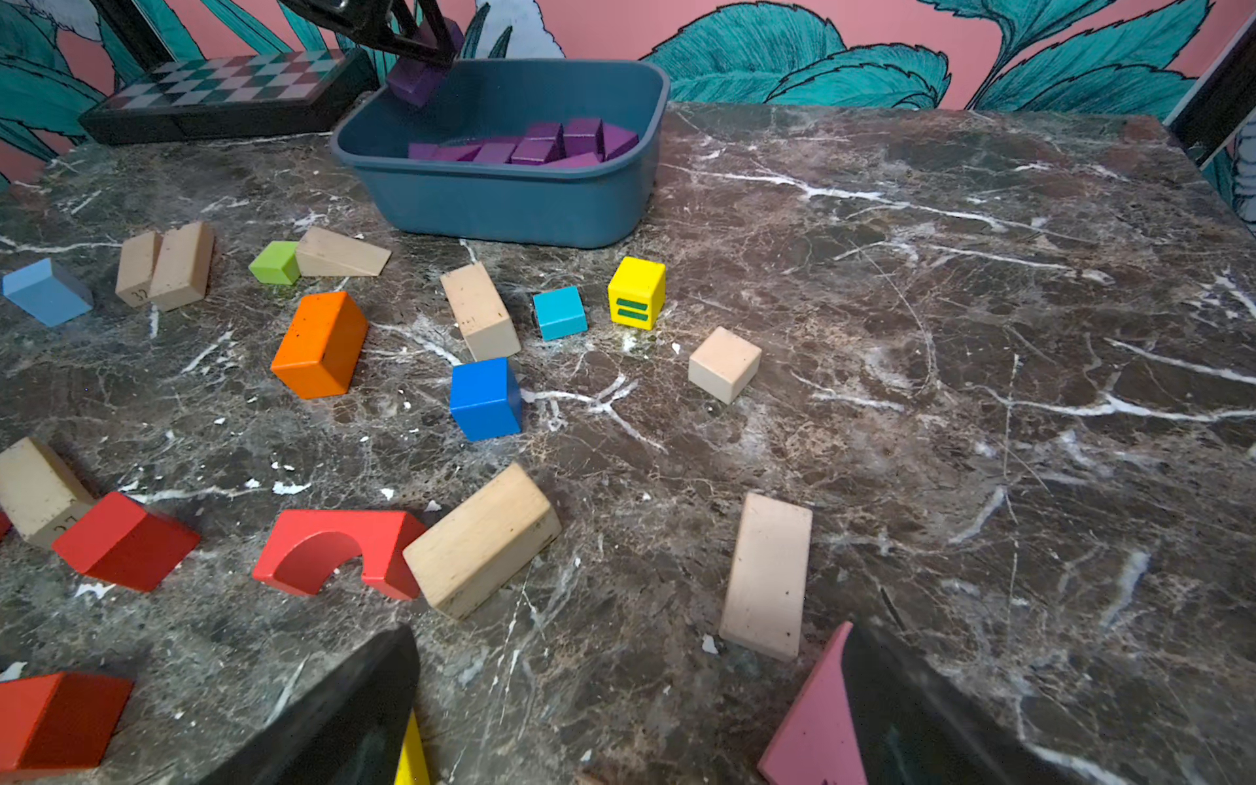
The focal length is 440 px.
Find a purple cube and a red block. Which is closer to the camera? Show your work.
Purple cube: pixel (582, 132), depth ≈ 37.6 cm
Red block: pixel (316, 541), depth ≈ 19.7 cm
Compare the depths: 19.7 < 37.6
Closer: red block
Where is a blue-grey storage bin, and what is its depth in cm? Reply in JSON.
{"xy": [577, 208], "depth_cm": 30.2}
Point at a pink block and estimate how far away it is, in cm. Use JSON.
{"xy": [813, 750], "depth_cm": 15.2}
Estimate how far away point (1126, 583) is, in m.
0.186
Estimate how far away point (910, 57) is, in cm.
43.0
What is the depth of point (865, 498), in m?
0.216
